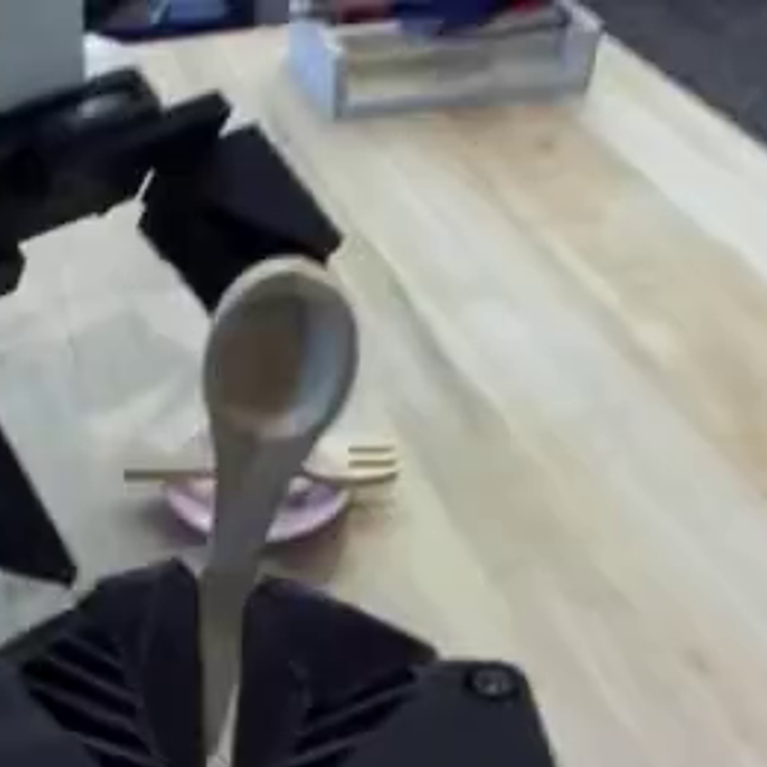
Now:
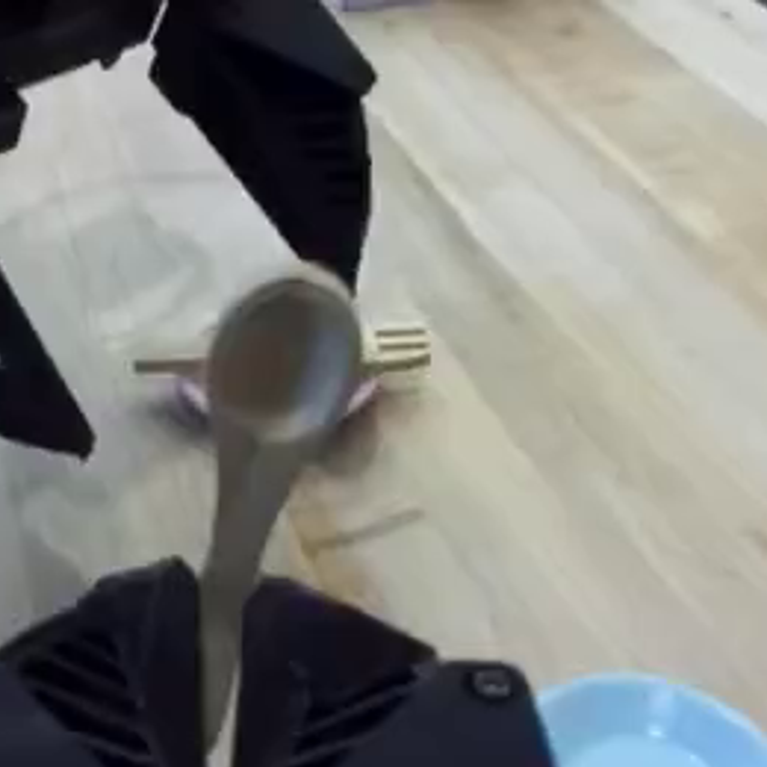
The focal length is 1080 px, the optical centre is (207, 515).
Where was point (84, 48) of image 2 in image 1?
[79, 205]
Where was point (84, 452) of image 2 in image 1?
[68, 580]
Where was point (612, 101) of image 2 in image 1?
[583, 218]
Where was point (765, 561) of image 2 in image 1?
[697, 680]
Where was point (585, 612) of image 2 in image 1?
hidden
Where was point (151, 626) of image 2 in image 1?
on the gripper
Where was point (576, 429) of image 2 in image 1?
[531, 544]
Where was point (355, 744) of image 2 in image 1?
on the gripper
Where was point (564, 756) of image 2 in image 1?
out of view
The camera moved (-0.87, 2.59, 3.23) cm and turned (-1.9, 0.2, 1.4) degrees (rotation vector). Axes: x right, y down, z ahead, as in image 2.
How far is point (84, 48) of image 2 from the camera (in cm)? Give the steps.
Same point in image 1: (79, 205)
Lens distortion: small
With the camera's turn undone = (79, 205) rotated by (1.9, -0.2, -1.4) degrees = (66, 169)
Disparity in y = 169 - 48 = 121 px
Pixels from centre = 169 - 515 = -346 px
Depth = (focal length × move down - pixels from centre × move ahead) / disparity = (1080 × 2.59 - (-346) × 3.23) / 121 = (2797.2 - (-1117.58)) / 121 = 3914.78 / 121 = 32.4 cm
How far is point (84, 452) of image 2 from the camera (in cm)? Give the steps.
Same point in image 1: (68, 580)
Lens distortion: small
With the camera's turn undone = (68, 580) rotated by (1.9, -0.2, -1.4) degrees = (66, 548)
Disparity in y = 548 - 452 = 96 px
Pixels from centre = 548 - 515 = 33 px
Depth = (focal length × move down - pixels from centre × move ahead) / disparity = (1080 × 2.59 - 33 × 3.23) / 96 = (2797.2 - 106.59) / 96 = 2690.61 / 96 = 28.0 cm
